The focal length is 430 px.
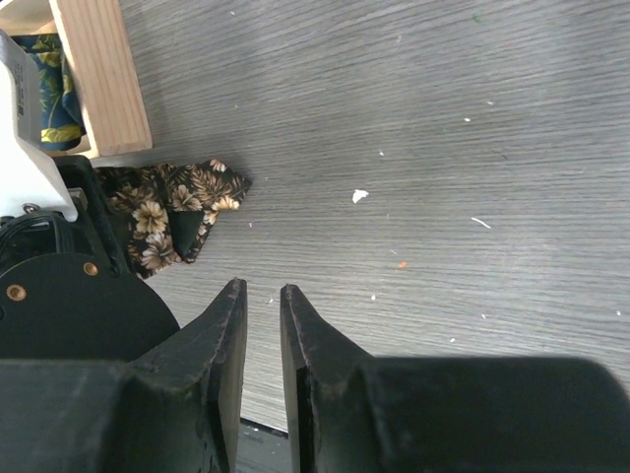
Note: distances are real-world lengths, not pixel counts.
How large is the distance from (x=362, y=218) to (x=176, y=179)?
0.437 ft

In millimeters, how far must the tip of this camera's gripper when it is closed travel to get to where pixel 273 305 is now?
159

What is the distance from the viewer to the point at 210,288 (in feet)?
1.078

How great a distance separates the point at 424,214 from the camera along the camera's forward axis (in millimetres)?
233

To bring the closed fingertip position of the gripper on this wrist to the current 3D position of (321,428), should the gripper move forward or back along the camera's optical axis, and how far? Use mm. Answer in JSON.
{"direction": "back", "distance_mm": 97}

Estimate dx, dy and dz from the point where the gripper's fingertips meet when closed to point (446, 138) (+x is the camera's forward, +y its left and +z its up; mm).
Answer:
(69, -83, 68)

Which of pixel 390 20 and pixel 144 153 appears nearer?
pixel 390 20

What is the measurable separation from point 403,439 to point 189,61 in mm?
289

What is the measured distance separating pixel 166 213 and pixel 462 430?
0.296 m

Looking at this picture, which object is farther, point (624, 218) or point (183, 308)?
point (183, 308)

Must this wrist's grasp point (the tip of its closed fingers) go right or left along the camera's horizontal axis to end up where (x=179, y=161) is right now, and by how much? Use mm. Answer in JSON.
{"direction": "left", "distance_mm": 80}

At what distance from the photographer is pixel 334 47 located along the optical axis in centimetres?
22.8

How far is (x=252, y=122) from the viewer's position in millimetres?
265

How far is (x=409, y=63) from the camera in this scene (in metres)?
0.214

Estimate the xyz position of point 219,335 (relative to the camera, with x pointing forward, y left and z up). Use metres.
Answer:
(0.093, 0.021, -0.022)

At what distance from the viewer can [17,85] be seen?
0.138 meters

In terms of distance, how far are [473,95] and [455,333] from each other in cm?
12.6

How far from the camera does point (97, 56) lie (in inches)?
10.56

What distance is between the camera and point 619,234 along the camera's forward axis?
0.197m

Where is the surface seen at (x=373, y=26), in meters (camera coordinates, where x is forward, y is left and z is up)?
(0.216, -0.028, 0.105)

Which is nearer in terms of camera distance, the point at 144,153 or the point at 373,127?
the point at 373,127

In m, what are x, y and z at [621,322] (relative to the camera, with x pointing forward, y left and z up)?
(0.207, -0.138, -0.039)

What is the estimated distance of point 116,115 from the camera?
28.1cm

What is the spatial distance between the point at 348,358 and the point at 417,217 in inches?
6.49

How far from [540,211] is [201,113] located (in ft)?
0.681

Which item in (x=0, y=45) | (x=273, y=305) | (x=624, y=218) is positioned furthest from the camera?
(x=273, y=305)

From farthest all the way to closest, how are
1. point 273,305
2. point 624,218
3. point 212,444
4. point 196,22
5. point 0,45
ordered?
point 273,305 → point 196,22 → point 624,218 → point 0,45 → point 212,444
